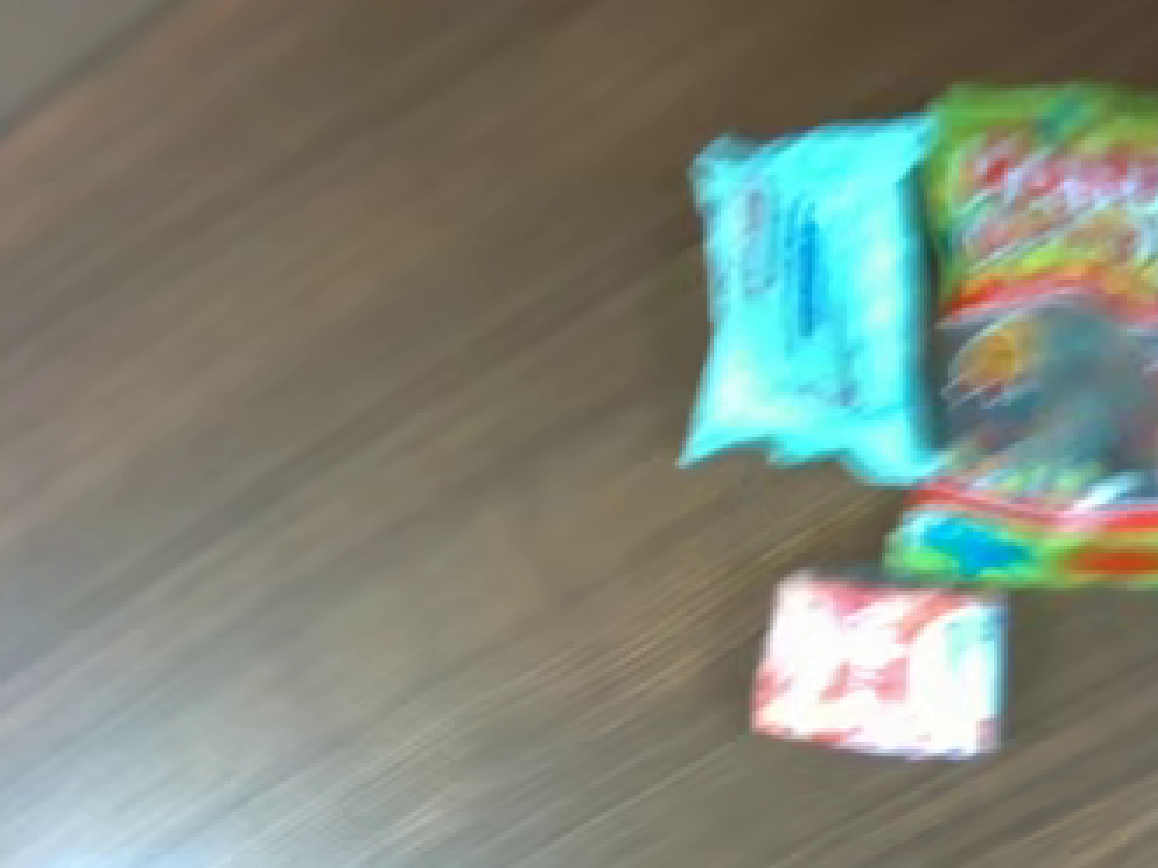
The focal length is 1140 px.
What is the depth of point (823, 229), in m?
0.396
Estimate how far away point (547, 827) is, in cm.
41.0
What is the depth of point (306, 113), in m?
0.485
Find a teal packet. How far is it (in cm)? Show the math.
Pixel: (813, 376)
Edge pixels: (808, 134), (808, 460)
Size in the image = 460 - 134 = 326 px
Actual size ~ 11.8 cm
Depth = focal length * actual size / size in the image = 1140 * 11.8 / 326 = 41.3 cm
